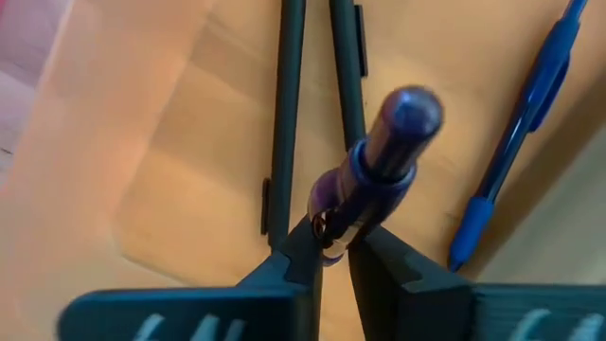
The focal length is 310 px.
Report the point-to-point distance between the purple pen at (380, 170) and the blue pen at (516, 142). In centimetres, please. Leave out the unit. -> 13
Farther one, the purple pen at (380, 170) or the blue pen at (516, 142)? -> blue pen
How much distance separates the camera from point (262, 91) in centimetres? Leave out the unit. -> 14
Need the farther of point (356, 238) and point (222, 164) from the camera. -> point (222, 164)
how far point (356, 238) from point (92, 222)
In centimetres, please. Leave out the unit. -> 14
Please tell me the depth of point (219, 134) as seen from the camera. In centimetres, please. Leave out the unit. -> 15
Determine whether point (92, 222) or point (54, 69) is closer to the camera. -> point (54, 69)
How distant is point (231, 25) from point (222, 164) in centimetres? Leave out the unit. -> 6
